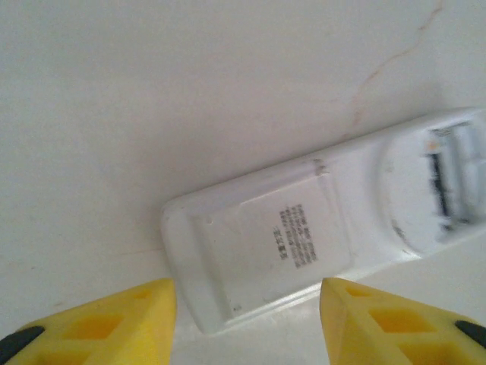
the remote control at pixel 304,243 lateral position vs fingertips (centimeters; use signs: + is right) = 2.1
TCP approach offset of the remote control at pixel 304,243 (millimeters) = 23
